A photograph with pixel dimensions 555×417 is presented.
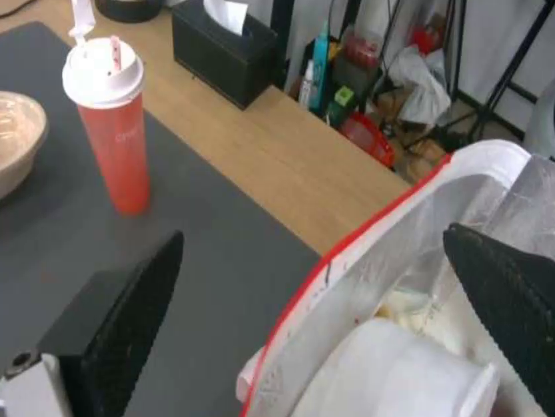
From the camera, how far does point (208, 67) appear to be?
2.287ft

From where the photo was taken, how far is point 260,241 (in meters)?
0.541

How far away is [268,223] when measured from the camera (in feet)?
1.849

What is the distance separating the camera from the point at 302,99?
102.5 centimetres

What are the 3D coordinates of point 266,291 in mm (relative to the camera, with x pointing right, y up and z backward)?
(-16, -96, -497)

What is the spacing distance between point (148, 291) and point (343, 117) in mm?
1086

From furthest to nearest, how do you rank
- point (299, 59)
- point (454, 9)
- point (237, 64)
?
point (454, 9), point (299, 59), point (237, 64)

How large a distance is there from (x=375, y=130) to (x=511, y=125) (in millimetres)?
1592

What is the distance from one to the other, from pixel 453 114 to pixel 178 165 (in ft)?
7.758

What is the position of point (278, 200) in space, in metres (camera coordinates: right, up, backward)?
(0.002, 0.011, -0.595)

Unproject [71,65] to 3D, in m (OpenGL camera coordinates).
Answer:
(-0.244, 0.127, -0.385)

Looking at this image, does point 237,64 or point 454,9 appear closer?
point 237,64

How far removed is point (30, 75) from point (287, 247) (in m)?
0.560

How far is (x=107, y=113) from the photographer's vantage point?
38.9 centimetres

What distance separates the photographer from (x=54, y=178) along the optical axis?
52.7 centimetres

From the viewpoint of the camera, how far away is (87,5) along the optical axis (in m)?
0.367

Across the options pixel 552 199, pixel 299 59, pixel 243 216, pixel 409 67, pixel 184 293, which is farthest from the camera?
pixel 409 67

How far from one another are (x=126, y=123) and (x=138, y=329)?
1.220 feet

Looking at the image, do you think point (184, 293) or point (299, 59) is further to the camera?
point (299, 59)

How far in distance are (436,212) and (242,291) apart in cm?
29.7

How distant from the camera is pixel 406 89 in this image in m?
1.814

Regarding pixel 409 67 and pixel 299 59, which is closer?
pixel 299 59

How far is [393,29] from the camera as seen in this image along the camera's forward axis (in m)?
1.628
